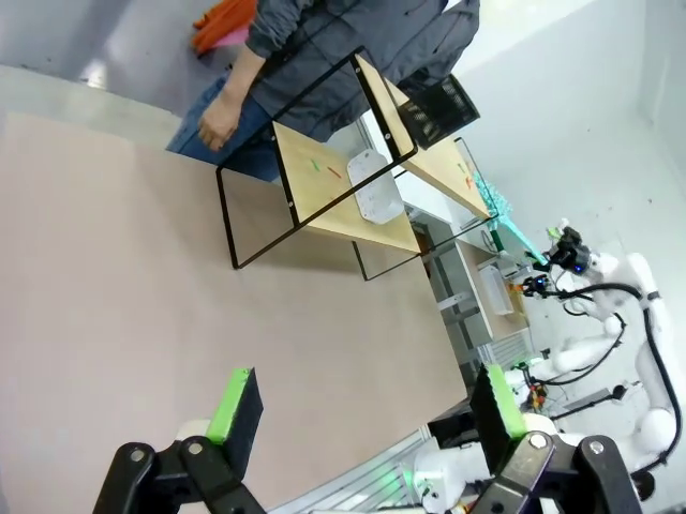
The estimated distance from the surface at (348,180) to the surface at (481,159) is 2.607 metres.
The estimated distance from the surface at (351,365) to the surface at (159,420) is 0.424 metres.
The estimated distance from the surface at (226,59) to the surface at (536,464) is 2.712 metres.
